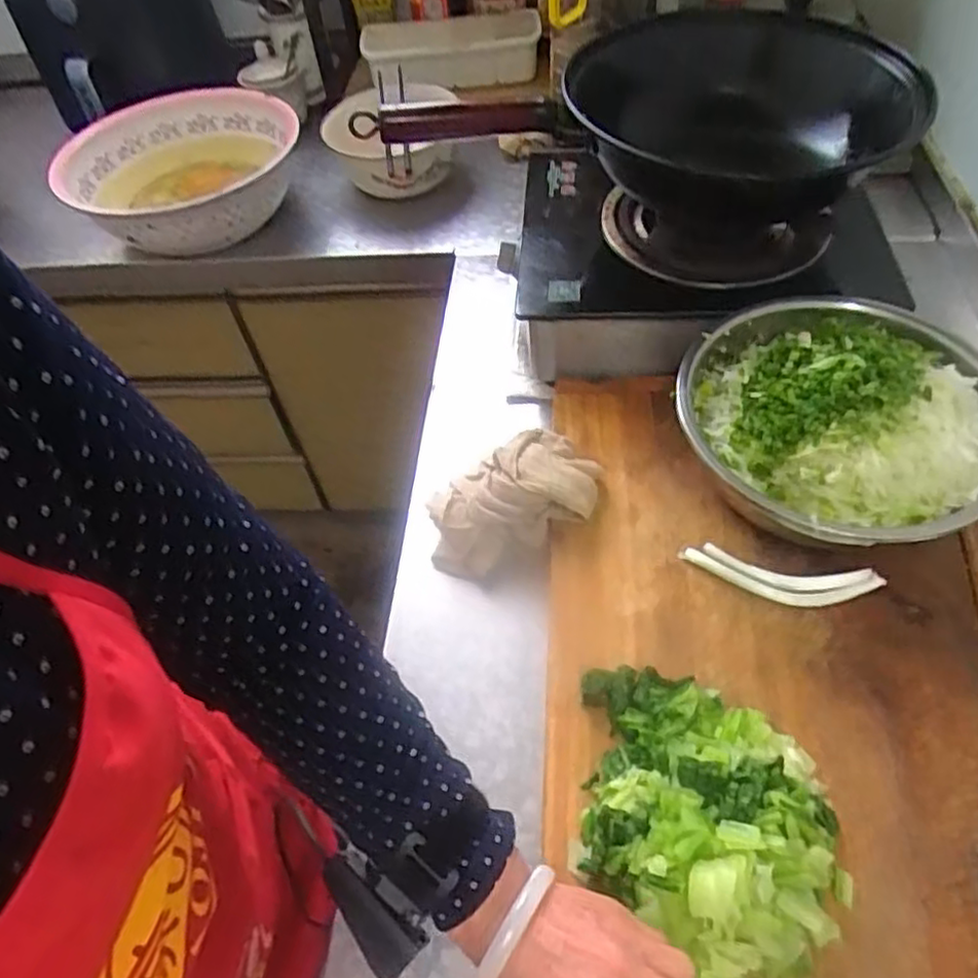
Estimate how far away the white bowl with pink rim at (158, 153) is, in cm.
100.4
